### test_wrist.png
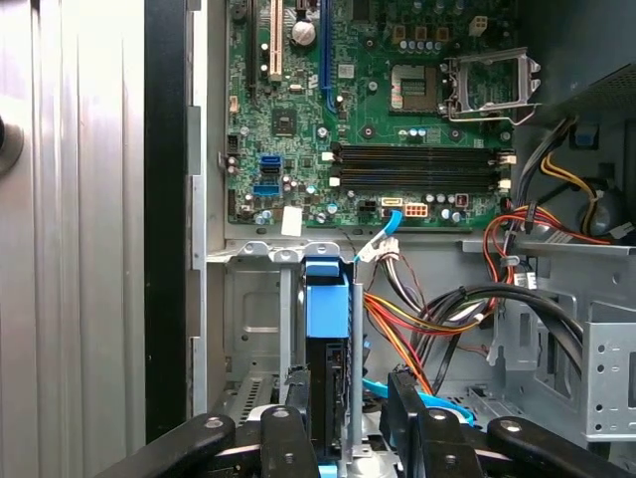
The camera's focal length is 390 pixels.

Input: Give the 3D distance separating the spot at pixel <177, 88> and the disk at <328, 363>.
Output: 15.1 cm.
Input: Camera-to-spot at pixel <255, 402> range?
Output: 29.3 cm.
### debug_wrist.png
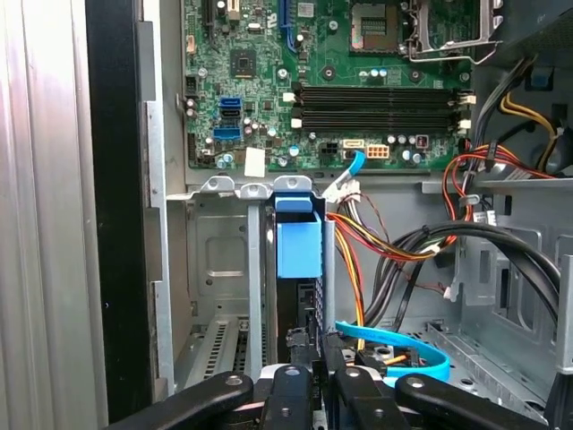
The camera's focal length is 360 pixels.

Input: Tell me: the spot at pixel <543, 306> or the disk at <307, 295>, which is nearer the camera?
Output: The disk at <307, 295>.
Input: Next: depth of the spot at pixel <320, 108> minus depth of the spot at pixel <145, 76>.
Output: 15.5 cm.
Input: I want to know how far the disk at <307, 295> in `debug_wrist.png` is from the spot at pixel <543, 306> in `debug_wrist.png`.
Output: 17.1 cm.
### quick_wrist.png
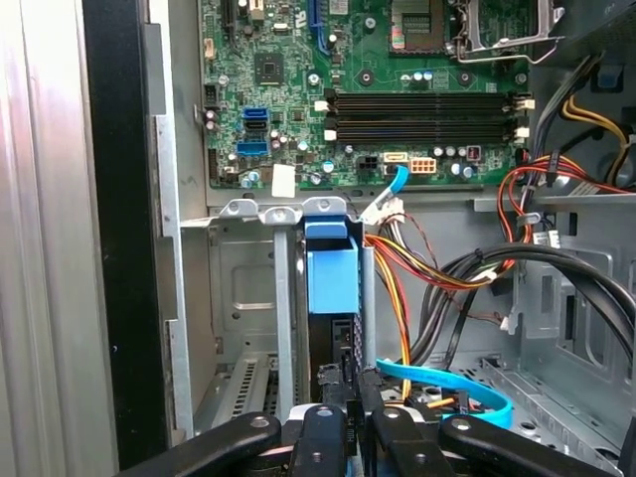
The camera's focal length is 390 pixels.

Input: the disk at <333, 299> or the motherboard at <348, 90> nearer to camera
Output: The disk.
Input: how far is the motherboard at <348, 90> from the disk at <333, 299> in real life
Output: 19.1 cm.
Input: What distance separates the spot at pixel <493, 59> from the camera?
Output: 29.1 cm.
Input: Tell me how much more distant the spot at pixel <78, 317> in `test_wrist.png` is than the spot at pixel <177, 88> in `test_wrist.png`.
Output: 17.4 cm.
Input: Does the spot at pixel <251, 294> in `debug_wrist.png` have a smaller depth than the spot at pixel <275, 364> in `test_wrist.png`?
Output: Yes.
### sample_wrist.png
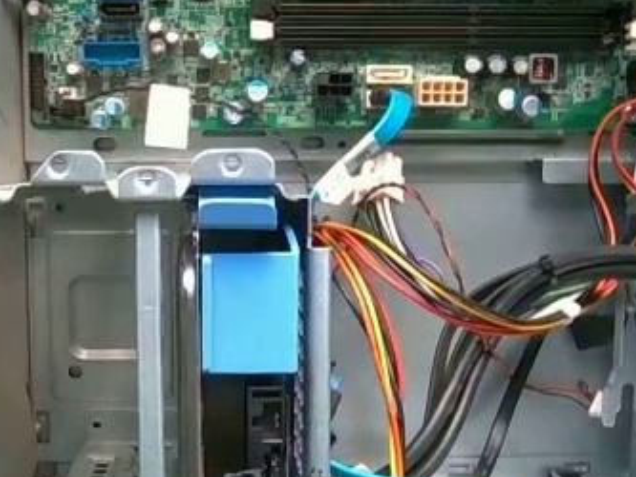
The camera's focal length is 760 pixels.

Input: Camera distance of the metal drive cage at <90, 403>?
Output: 31.4 cm.
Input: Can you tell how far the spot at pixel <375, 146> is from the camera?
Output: 25.7 cm.
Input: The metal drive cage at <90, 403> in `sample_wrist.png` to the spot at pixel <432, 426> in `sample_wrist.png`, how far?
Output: 14.4 cm.
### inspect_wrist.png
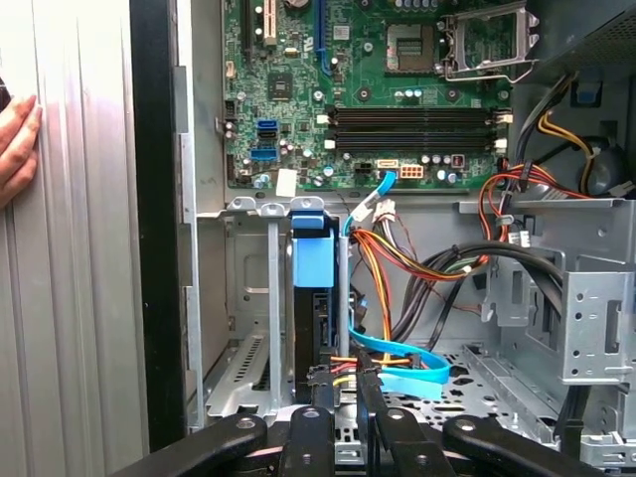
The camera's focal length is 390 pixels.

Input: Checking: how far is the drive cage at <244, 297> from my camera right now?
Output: 37.2 cm.
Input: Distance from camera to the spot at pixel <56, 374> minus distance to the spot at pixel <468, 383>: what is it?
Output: 7.9 cm.
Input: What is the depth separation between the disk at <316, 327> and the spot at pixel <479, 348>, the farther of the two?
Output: 15.0 cm.
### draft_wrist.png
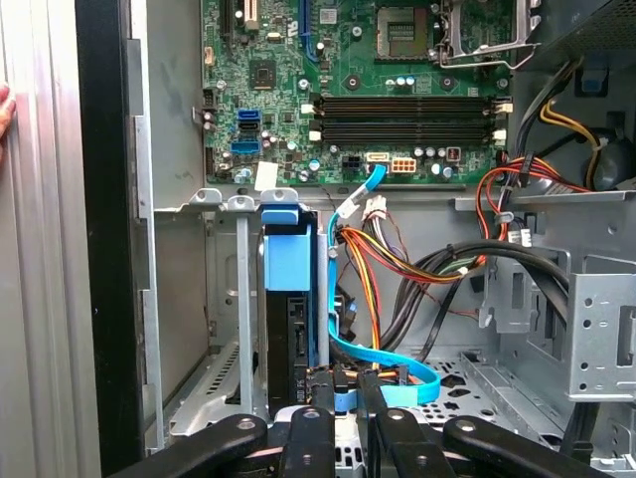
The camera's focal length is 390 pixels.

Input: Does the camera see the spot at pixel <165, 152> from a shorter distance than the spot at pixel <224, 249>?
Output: Yes.
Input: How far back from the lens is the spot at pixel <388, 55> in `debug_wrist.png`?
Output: 30.3 cm.
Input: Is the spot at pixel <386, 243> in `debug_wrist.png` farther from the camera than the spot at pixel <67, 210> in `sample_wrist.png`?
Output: No.
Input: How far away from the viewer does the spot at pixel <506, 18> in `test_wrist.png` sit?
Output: 33.1 cm.
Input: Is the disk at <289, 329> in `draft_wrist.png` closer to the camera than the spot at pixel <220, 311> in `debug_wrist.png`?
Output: Yes.
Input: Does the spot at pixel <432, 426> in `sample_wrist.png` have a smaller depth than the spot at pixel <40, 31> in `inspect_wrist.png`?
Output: Yes.
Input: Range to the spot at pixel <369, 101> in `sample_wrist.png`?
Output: 29.7 cm.
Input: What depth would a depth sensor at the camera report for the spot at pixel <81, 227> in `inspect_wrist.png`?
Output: 37.1 cm.
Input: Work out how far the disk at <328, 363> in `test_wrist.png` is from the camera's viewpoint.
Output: 20.2 cm.
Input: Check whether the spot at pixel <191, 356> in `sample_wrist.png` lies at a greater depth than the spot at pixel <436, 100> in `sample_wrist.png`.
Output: No.
